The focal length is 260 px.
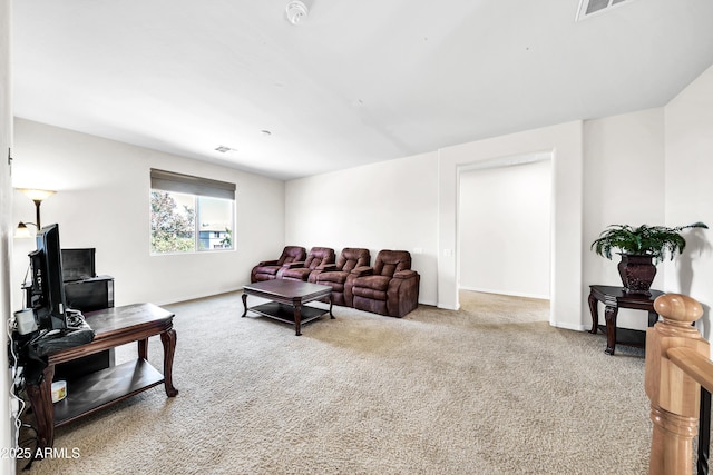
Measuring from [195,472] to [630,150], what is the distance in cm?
504

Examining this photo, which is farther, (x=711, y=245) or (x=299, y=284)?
(x=299, y=284)

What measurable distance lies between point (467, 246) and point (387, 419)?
16.1 ft

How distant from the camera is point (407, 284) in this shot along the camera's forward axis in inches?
164

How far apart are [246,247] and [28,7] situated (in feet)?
15.0

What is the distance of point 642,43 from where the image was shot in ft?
6.66

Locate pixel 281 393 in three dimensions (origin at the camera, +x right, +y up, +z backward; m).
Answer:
(-0.59, -1.23, -2.08)

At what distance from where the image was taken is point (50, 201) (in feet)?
11.4

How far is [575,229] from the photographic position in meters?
3.36

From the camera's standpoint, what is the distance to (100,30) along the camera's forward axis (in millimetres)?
1877

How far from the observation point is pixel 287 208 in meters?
6.74

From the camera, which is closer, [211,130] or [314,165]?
[211,130]

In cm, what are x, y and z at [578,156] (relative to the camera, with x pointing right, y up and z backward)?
(281, 103, -333)

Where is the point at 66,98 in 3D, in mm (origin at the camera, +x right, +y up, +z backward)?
(-3082, 1479, -2793)

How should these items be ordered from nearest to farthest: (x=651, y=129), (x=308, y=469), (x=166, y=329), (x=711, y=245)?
(x=308, y=469) < (x=166, y=329) < (x=711, y=245) < (x=651, y=129)

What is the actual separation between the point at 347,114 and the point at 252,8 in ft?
5.13

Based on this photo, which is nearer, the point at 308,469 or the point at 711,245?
the point at 308,469

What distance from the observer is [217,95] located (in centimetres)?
272

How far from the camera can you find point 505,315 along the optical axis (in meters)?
4.05

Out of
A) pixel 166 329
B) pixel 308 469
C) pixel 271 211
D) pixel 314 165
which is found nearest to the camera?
pixel 308 469

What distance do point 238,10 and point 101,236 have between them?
4.00 metres

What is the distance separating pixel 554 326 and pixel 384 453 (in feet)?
10.3

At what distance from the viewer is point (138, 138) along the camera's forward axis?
3920 millimetres
